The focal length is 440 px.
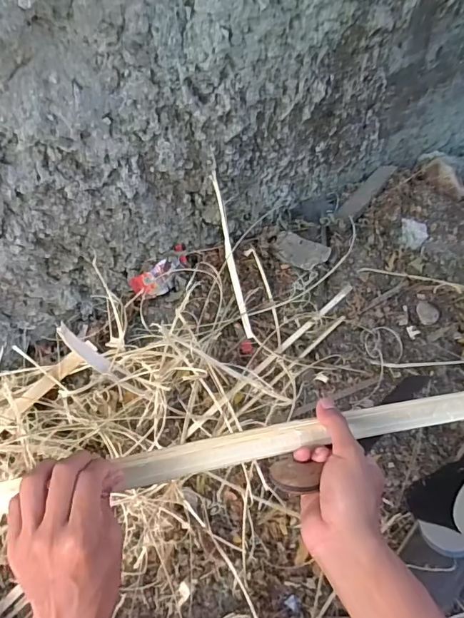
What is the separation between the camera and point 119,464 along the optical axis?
38.8 centimetres

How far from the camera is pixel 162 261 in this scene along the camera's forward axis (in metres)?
0.811

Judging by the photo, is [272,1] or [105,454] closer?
[272,1]

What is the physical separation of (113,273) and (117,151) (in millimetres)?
250

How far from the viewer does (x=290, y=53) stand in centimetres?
66.2

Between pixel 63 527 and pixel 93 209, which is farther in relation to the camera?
pixel 93 209

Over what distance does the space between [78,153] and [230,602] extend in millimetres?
704

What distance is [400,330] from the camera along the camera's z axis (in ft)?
2.758

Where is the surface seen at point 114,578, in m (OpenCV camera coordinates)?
(-0.092, 0.212, 0.343)

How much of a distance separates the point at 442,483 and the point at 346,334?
0.319m

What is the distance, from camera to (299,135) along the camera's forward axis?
2.644ft

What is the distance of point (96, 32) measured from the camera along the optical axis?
0.507 metres

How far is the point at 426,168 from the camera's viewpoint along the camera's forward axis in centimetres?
98.8

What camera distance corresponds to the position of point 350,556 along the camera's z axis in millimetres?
339

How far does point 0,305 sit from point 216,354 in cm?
37.3

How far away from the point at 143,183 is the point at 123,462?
17.57 inches

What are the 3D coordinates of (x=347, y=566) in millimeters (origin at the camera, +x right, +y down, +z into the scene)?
(90, 201, 340)

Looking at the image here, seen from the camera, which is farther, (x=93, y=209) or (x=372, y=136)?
(x=372, y=136)

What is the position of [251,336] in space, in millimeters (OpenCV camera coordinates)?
(37, 51, 813)

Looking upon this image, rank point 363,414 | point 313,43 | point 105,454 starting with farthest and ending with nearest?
point 105,454 → point 313,43 → point 363,414

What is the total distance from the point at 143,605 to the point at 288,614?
0.224m

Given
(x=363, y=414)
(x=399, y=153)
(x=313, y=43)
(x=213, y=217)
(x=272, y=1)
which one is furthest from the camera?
(x=399, y=153)

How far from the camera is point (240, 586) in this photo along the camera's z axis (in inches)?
26.61
